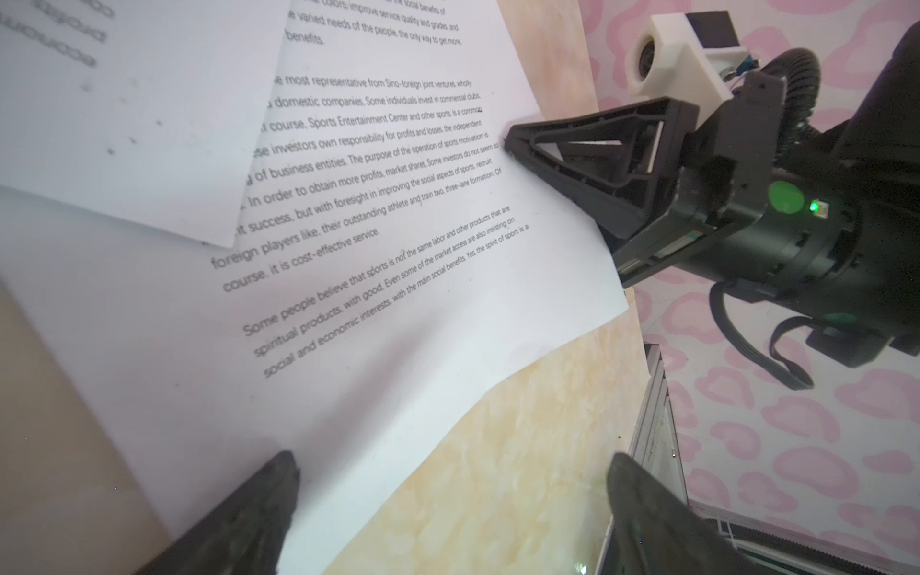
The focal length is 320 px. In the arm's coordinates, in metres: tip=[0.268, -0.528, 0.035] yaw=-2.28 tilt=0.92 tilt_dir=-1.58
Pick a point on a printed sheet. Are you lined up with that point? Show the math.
Printed sheet: at (349, 308)
Going straight down, the gripper lands at: (384, 442)
Offset right in the picture ~ -0.015 m
Offset up in the picture ~ 0.045 m
Picture right, in the arm's axes = (cos(yaw), sin(yaw)) = (cos(-2.28), sin(-2.28)) = (-0.651, -0.759)
Picture up, in the arm's axes = (-sin(yaw), cos(yaw)) = (0.759, -0.651)
Move = offset right * picture right + offset up * picture up = -0.015 * (-0.651, -0.759) + 0.045 * (0.759, -0.651) = (0.044, -0.018) m
Goal = tip + move = (0.268, -0.528) + (0.044, -0.018) = (0.312, -0.546) m
Distance to move = sqrt(0.044**2 + (-0.018)**2) = 0.048 m
Lined up (within 0.02 m)? 0.048 >= 0.02, so no
